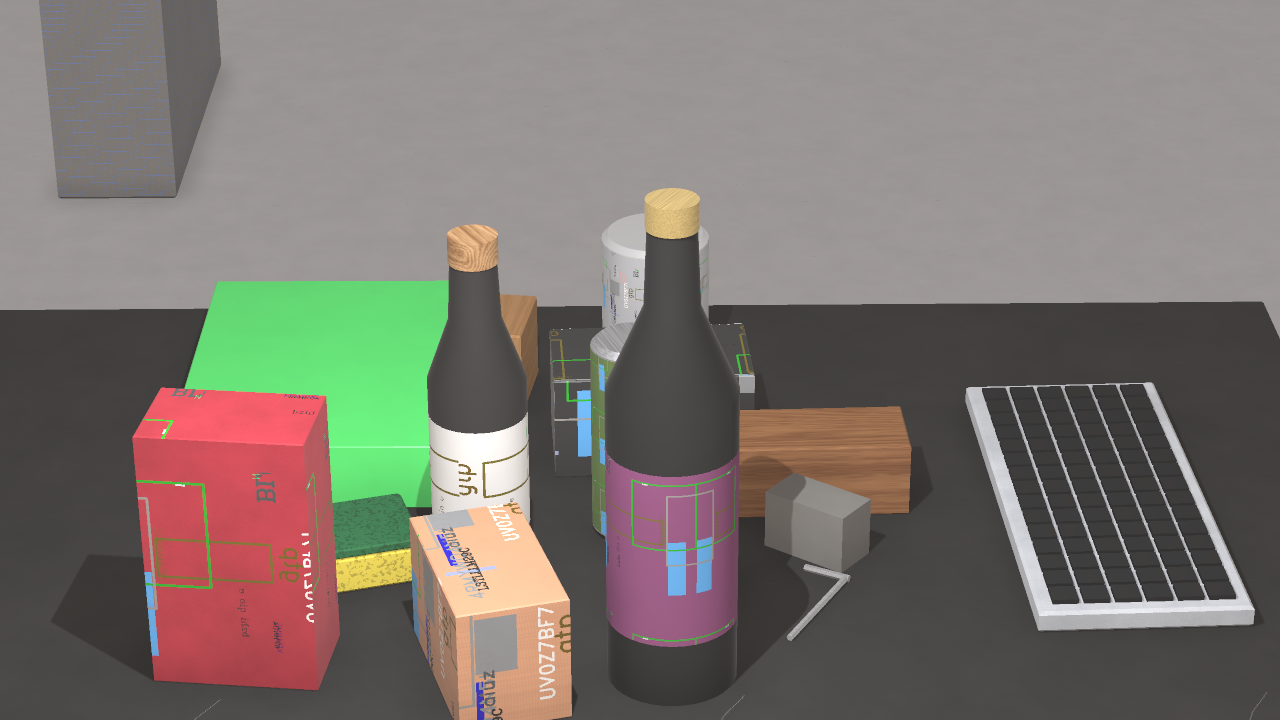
Let me know the depth of the keyboard seen at (1104, 509). Tell me briefly.
It's about 6.2 ft away.
Work out how far the box seen at (491, 615) is from the camera's viewpoint. Tell me briefly.
The box seen at (491, 615) sits about 5.4 ft away.
Calculate the distance from the keyboard seen at (1104, 509) to the block seen at (826, 454). Tell me briefly.
Around 0.6 ft, point to point.
